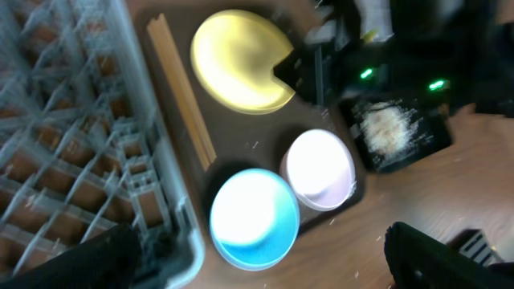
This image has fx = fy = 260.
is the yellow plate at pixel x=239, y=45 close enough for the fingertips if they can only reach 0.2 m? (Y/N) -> N
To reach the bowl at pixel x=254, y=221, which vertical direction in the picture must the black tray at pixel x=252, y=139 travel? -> down
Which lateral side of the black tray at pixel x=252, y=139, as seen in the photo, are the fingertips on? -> right
